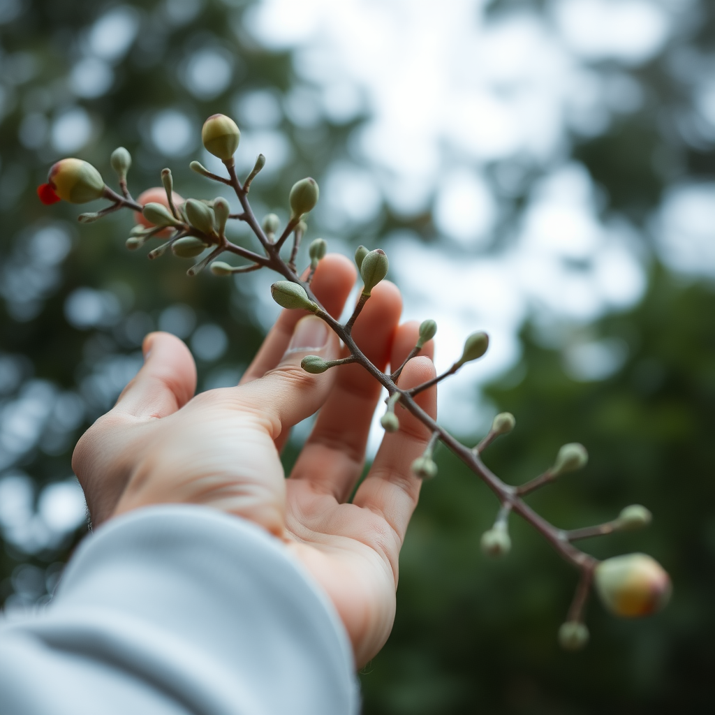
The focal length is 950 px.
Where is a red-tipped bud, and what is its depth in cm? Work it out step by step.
Pixel: (76, 181)
Endpoints: (49, 172), (103, 190)
Size in the image = sqrt((103 - 49)^2 + (190 - 172)^2) = 57 px
Actual size: about 2.1 cm
Depth = focal length * actual size / size in the image = 950 * 2.1 / 57 = 35.0 cm
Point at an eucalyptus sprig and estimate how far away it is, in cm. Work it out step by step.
Pixel: (290, 290)
Endpoints: (119, 149), (659, 607)
Size in the image = sqrt((659 - 119)^2 + (607 - 149)^2) = 708 px
Actual size: about 25.2 cm
Depth = focal length * actual size / size in the image = 950 * 25.2 / 708 = 33.8 cm
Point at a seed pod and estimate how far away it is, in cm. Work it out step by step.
Pixel: (632, 585)
Endpoints: (593, 577), (671, 592)
Size in the image = sqrt((671 - 593)^2 + (592 - 577)^2) = 79 px
Actual size: about 2.3 cm
Depth = focal length * actual size / size in the image = 950 * 2.3 / 79 = 27.7 cm
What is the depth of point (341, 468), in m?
0.429
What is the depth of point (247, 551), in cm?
28.2
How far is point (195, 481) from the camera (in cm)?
30.5
